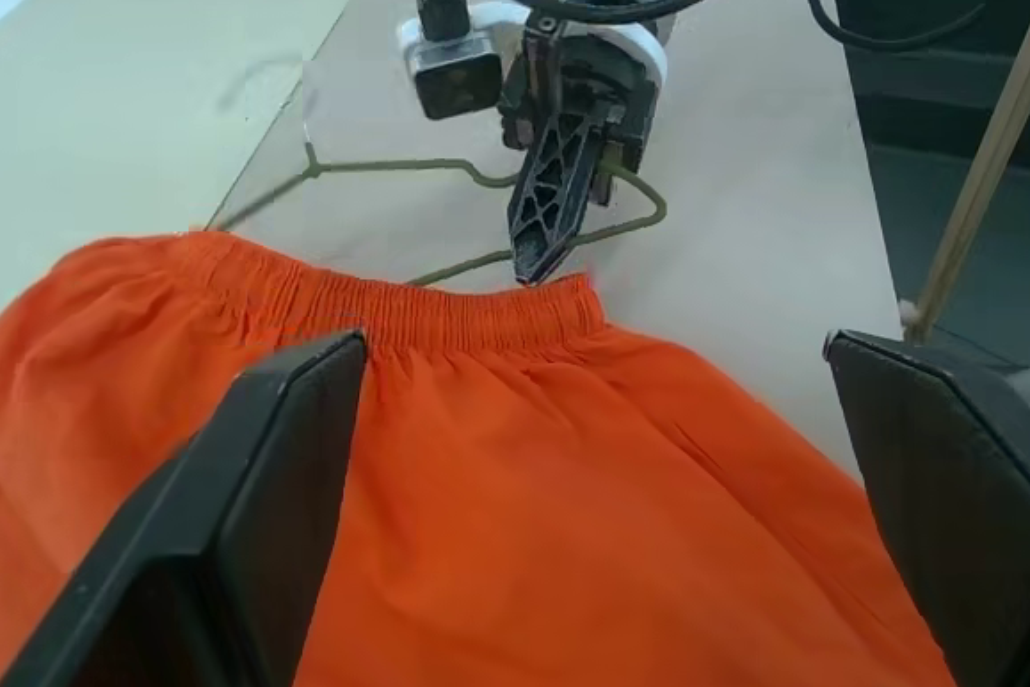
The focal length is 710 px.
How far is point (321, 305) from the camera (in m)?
0.346
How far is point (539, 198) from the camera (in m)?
0.310
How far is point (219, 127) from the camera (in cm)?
52.8
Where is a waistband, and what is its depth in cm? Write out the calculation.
Location: (303, 299)
Edge pixels: (187, 279), (602, 328)
Apparent size = √((602 − 187)² + (328 − 279)²) = 418 px
Physical size ≈ 21.3 cm
Depth = focal length × physical size / apparent size = 710 × 21.3 / 418 = 36.2 cm
